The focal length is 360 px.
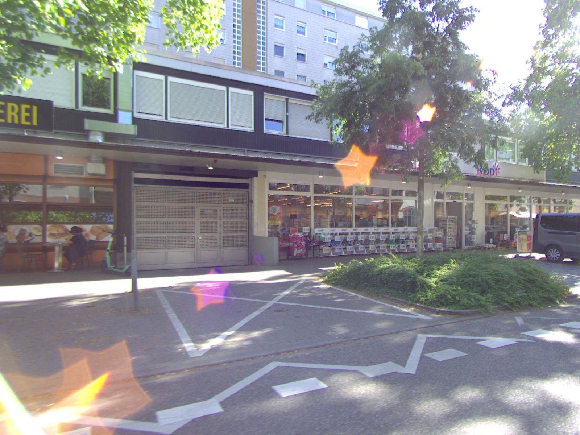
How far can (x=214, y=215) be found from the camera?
46.0ft

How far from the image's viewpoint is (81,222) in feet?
37.9

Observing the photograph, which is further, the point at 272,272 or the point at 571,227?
the point at 571,227

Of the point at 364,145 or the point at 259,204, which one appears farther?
the point at 259,204

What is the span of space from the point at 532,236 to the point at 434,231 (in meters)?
4.27

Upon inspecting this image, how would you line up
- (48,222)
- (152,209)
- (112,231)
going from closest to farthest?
(112,231), (48,222), (152,209)

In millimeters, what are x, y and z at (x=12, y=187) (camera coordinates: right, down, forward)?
(-9702, -986, 12802)

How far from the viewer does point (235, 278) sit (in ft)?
31.2

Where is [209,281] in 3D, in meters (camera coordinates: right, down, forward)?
(-2.05, 1.55, 9.13)

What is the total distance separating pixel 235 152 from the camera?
46.2 feet

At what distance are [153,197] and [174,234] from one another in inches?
59.7

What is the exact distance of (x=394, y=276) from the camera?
7.69 m

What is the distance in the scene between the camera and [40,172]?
1136 centimetres

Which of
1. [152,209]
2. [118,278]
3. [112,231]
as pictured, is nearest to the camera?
[118,278]

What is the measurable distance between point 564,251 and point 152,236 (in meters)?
15.8

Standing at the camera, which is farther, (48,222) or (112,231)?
(48,222)

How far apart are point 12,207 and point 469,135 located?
49.2 feet

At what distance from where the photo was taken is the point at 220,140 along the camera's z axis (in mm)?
13799

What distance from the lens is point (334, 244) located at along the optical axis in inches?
598

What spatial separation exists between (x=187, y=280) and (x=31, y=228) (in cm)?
562

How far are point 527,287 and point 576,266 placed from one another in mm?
6395

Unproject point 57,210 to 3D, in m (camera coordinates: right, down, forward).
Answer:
(-8.52, -0.26, 13.37)

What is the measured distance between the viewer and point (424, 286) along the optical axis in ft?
22.9
